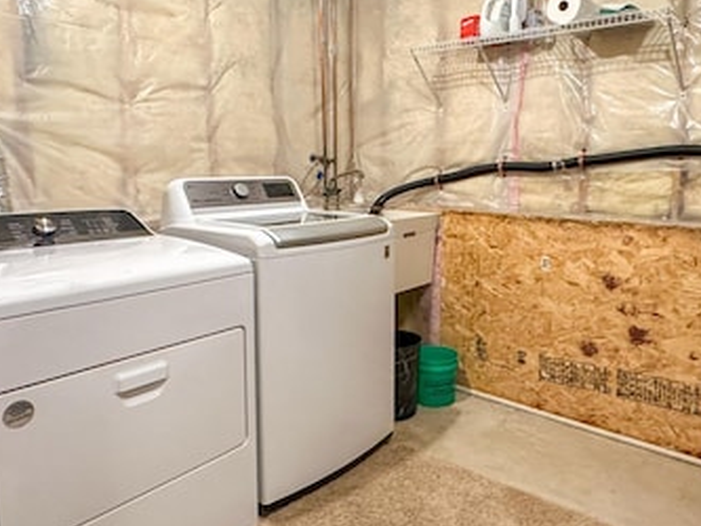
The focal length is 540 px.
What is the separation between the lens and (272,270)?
5.70 feet

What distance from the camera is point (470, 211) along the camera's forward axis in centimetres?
267

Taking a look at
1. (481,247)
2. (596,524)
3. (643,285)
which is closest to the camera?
(596,524)

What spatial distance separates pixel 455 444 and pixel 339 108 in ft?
6.34

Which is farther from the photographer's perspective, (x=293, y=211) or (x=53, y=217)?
(x=293, y=211)

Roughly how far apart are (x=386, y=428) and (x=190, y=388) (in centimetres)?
98

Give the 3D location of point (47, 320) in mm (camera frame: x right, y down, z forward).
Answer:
(-665, 121, 1262)

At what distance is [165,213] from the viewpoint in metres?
2.15

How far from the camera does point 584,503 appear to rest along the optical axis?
1897 millimetres

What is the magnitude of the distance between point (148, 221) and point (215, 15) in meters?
1.00

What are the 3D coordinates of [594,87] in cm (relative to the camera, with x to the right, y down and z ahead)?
(106, -77, 221)

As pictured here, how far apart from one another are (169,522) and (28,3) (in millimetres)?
1804

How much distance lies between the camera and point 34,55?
1988 millimetres

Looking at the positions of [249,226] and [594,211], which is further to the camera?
[594,211]

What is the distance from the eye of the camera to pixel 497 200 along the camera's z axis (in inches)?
103

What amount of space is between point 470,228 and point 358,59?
49.1 inches

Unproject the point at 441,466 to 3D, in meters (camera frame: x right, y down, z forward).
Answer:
(0.36, 0.78, 2.15)

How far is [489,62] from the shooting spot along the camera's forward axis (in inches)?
99.9

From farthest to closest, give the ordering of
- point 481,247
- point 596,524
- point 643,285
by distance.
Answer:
point 481,247 > point 643,285 > point 596,524

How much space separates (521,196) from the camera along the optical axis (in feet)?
8.30

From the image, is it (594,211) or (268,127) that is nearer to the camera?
(594,211)

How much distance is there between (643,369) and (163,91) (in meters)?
2.33

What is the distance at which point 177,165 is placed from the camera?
2.43 metres
